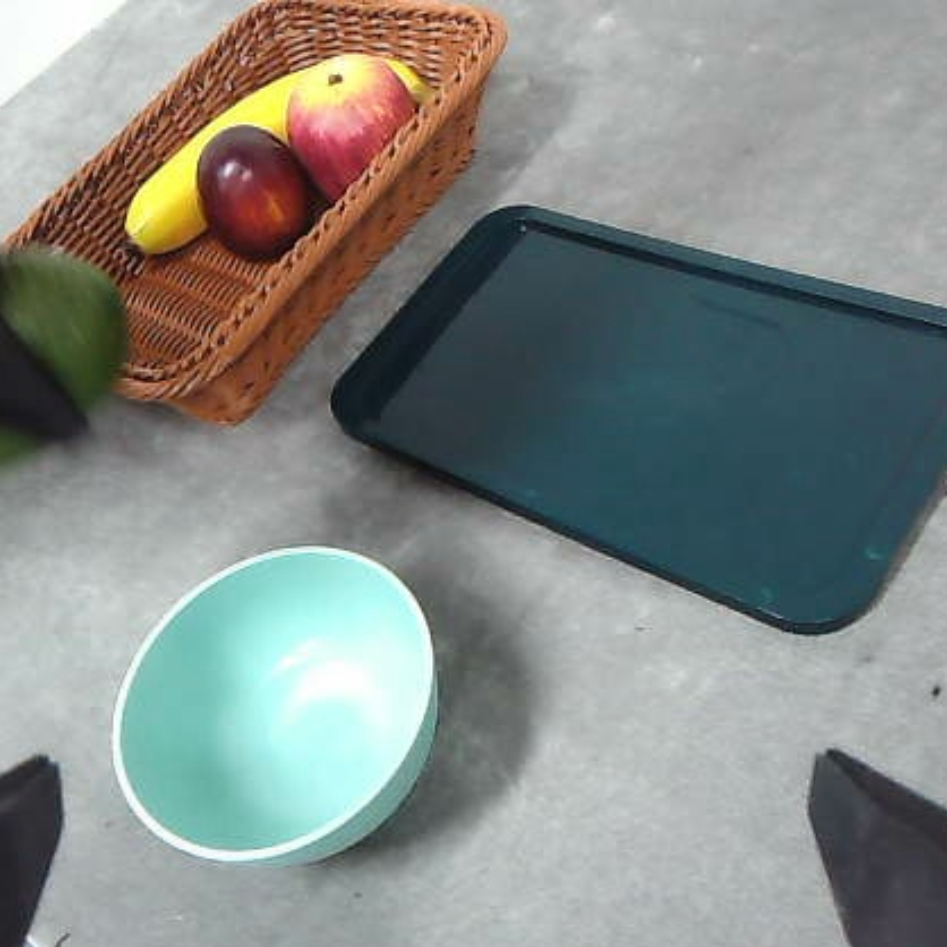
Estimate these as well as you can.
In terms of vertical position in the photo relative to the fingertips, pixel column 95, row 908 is further down.
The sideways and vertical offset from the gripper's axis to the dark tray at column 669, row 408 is 10.3 cm to the right and 3.6 cm down.
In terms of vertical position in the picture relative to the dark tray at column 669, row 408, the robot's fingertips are further down.
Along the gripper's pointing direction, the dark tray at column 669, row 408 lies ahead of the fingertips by 33.5 cm.
